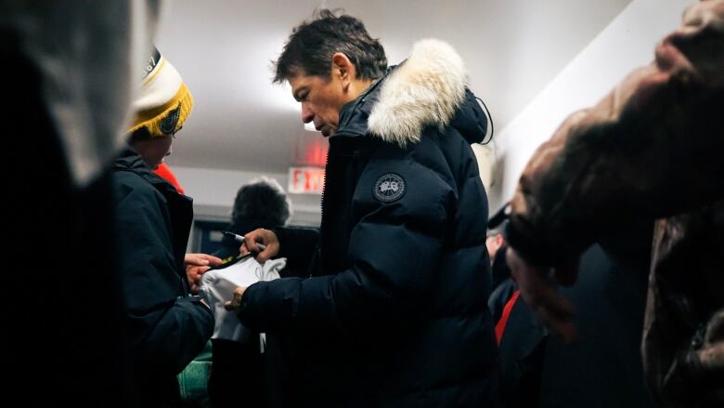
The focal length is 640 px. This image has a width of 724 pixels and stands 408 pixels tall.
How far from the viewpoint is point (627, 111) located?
1.59 ft

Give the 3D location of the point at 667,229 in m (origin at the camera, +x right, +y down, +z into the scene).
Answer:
(0.30, 0.02, 0.62)

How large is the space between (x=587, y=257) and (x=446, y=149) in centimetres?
41

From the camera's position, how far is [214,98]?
4320 millimetres

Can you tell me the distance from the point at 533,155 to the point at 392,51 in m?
2.98

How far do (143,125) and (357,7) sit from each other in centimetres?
183

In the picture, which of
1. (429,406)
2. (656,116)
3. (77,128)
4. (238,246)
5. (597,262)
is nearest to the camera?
(77,128)

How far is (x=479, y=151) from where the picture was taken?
12.9 feet

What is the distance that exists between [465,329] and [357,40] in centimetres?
70

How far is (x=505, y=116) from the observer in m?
4.36

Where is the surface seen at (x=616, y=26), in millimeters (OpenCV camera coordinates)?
(1136, -790, 2863)

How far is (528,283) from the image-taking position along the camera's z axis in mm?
549

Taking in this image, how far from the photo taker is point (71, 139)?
0.27m

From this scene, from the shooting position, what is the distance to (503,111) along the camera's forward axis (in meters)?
4.28

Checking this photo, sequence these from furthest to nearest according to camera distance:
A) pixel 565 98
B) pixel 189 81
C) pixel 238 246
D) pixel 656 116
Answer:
1. pixel 189 81
2. pixel 565 98
3. pixel 238 246
4. pixel 656 116

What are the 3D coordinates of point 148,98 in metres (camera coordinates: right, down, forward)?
(-0.43, -0.21, 1.31)

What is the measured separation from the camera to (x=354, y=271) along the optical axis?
3.43ft

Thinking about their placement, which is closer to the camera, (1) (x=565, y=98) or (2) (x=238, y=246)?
(2) (x=238, y=246)

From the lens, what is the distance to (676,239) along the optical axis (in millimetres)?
599

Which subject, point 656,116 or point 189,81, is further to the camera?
point 189,81

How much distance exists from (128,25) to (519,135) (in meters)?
4.05

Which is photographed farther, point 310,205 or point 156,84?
point 310,205

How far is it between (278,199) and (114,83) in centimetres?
203
